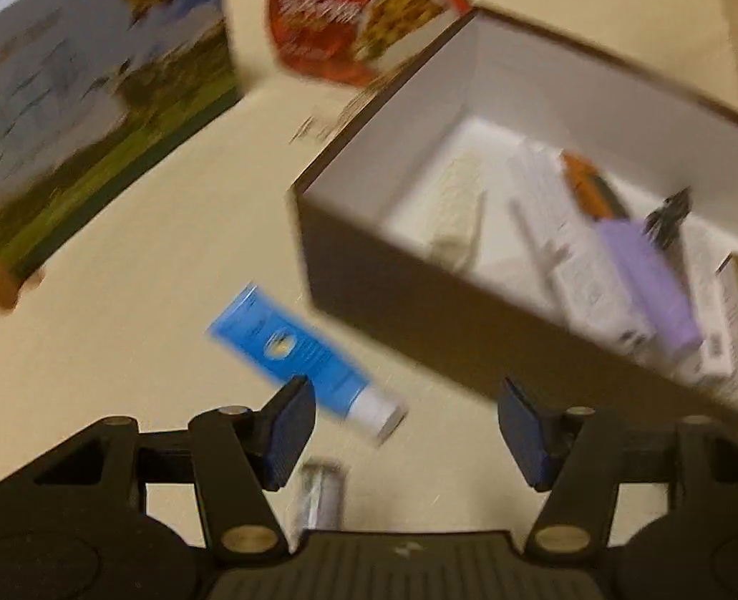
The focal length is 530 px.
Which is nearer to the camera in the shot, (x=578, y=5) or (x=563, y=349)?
(x=563, y=349)

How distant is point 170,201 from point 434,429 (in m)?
0.274

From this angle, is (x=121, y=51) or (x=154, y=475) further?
(x=121, y=51)

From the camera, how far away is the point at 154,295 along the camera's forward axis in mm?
368

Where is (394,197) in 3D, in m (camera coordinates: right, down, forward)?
(0.019, -0.078, 0.400)

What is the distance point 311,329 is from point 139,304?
0.426 feet

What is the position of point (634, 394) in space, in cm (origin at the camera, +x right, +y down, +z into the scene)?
(12.6, 4.7, 23.0)

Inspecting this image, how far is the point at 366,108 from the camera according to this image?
29.8cm

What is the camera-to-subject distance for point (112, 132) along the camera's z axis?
1.224ft

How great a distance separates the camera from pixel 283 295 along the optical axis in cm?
36.9

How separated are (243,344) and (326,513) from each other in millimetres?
126

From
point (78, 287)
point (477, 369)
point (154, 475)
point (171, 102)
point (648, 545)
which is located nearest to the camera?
point (648, 545)

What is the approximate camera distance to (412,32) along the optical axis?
1.416 feet

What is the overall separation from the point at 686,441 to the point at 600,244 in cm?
27.4

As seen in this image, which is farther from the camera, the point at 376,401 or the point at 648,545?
the point at 376,401

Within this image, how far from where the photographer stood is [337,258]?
11.20 inches

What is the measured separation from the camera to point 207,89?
0.434 m

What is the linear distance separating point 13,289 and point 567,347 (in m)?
0.405

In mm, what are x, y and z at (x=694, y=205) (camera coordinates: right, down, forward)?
(279, -78, 393)

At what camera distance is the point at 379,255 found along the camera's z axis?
25.8 cm

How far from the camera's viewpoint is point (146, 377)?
1.098ft

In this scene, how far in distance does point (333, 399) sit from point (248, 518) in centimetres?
24.4

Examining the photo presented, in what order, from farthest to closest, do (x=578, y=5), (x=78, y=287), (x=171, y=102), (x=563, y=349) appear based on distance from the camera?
(x=578, y=5)
(x=171, y=102)
(x=78, y=287)
(x=563, y=349)
